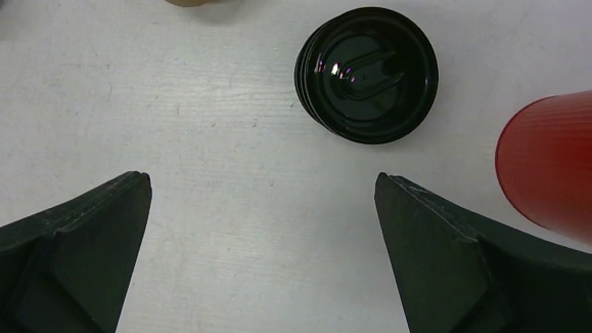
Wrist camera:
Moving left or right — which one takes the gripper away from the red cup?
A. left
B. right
A.
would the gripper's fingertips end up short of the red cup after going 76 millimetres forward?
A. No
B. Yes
A.
